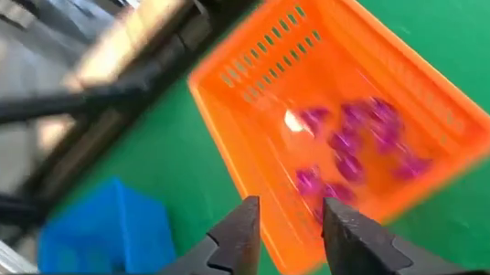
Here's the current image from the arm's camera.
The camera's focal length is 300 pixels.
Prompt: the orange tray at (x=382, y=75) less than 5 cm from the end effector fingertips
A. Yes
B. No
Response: B

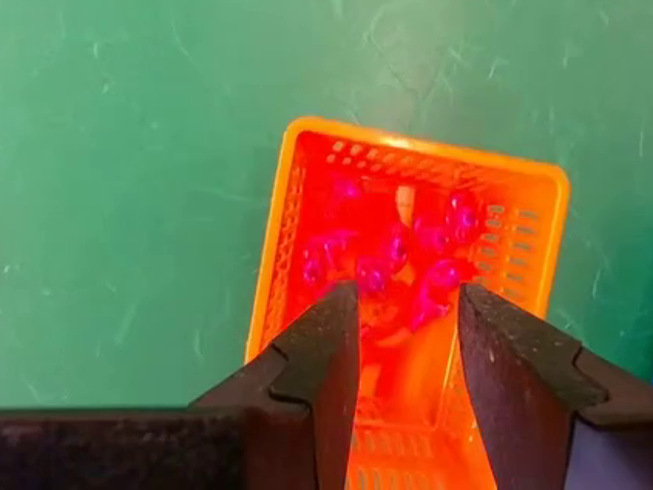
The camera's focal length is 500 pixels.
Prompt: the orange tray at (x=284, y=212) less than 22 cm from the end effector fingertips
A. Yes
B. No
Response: A

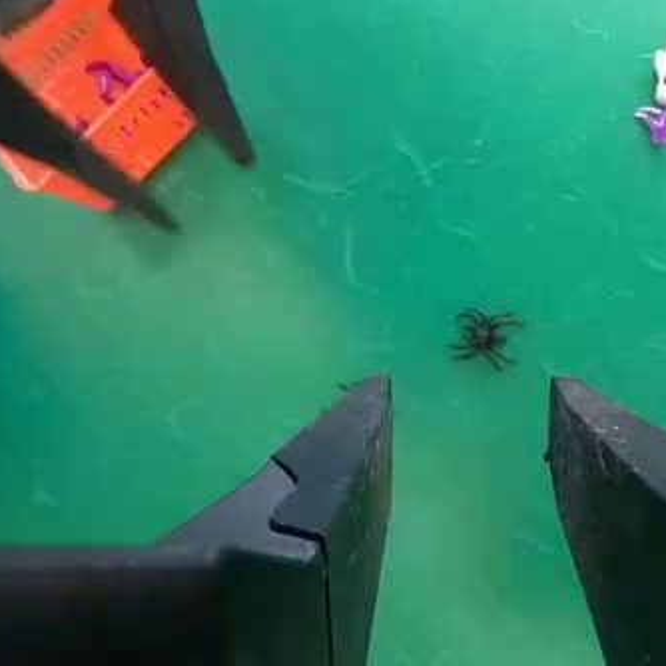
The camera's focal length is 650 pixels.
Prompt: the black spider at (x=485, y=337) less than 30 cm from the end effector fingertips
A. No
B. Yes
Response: B

